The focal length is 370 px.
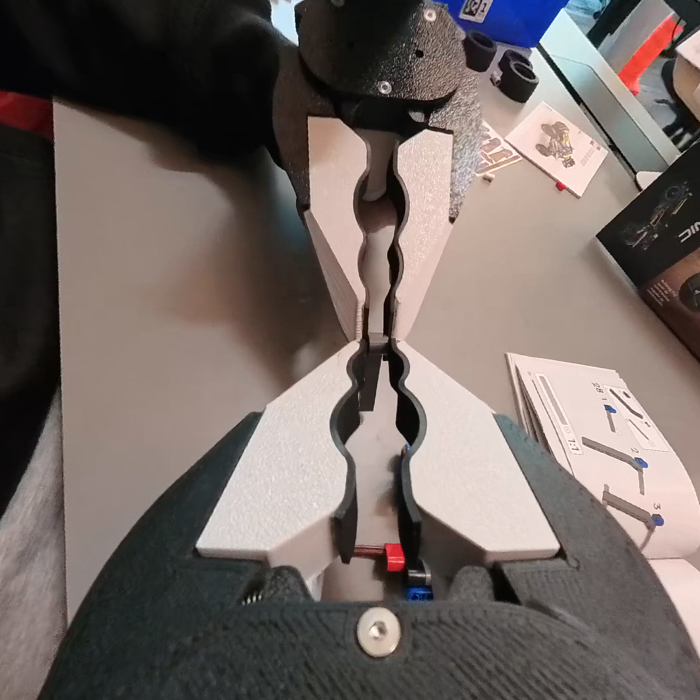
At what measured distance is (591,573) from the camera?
0.055 m

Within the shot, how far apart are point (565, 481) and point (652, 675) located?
0.108ft

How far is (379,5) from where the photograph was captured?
17.0 cm

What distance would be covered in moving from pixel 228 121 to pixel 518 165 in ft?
0.961

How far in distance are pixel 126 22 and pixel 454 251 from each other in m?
0.243

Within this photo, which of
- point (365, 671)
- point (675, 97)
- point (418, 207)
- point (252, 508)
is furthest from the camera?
point (675, 97)

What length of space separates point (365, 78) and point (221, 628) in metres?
0.192

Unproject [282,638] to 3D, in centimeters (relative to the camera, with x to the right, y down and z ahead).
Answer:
(-0.9, 3.9, 4.7)

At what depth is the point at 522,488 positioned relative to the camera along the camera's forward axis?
0.070 meters

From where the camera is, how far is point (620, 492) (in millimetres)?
198

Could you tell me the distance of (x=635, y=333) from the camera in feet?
1.015

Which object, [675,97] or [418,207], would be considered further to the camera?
[675,97]

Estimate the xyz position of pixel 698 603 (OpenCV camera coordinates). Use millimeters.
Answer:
(201, 146, 186)

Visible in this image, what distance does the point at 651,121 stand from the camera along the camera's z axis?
56.6 centimetres

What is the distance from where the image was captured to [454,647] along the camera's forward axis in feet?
0.146

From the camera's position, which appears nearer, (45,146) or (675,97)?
(45,146)

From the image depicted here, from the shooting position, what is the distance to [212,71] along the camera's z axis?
236 mm

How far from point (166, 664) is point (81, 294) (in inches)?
8.14

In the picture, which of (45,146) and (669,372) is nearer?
(45,146)

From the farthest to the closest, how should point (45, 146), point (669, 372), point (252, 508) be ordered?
point (669, 372), point (45, 146), point (252, 508)

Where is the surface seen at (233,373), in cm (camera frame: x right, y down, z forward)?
(-6.1, 1.4, 20.3)

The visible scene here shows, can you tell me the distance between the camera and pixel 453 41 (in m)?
0.170

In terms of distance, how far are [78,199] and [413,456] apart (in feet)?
0.826
